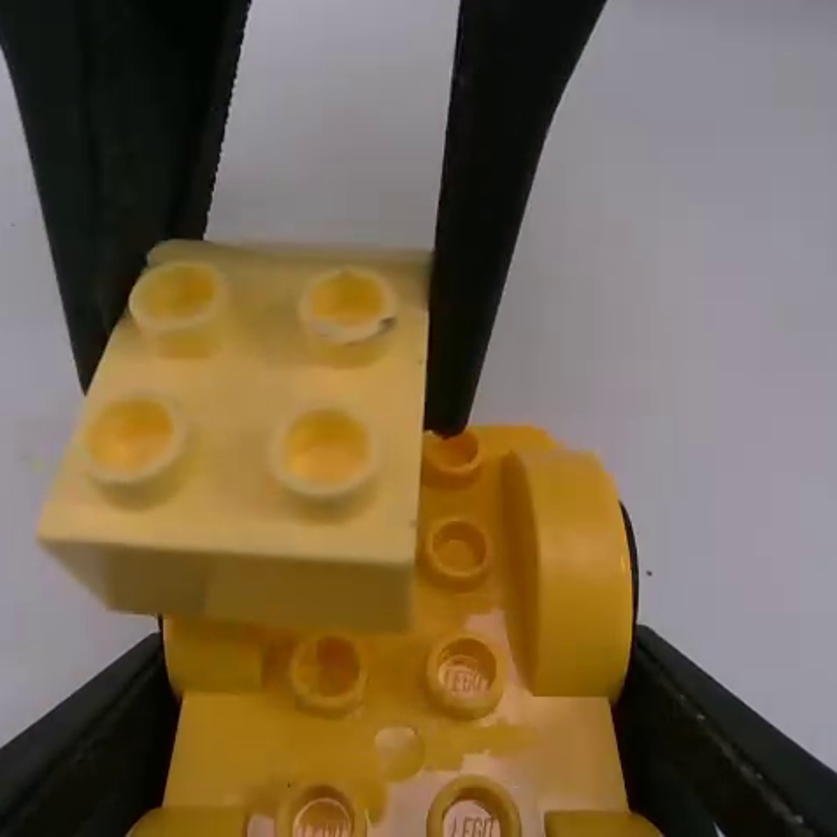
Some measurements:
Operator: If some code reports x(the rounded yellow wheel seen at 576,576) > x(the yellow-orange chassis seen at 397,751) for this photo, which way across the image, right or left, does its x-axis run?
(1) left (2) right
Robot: 2
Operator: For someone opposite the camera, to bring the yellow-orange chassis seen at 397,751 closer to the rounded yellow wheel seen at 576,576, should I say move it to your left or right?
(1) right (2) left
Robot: 2
